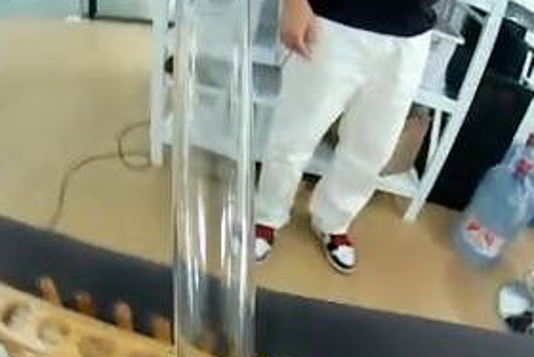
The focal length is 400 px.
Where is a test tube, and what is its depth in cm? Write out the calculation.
Pixel: (210, 92)
Endpoints: (175, 295), (253, 294)
Size in the image = sqrt((253 - 175)^2 + (295 - 294)^2) = 78 px
True size: about 2.0 cm
Depth = focal length * true size / size in the image = 400 * 2.0 / 78 = 10.3 cm
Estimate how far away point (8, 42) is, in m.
2.65
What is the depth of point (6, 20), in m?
3.06
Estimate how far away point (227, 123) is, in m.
0.10
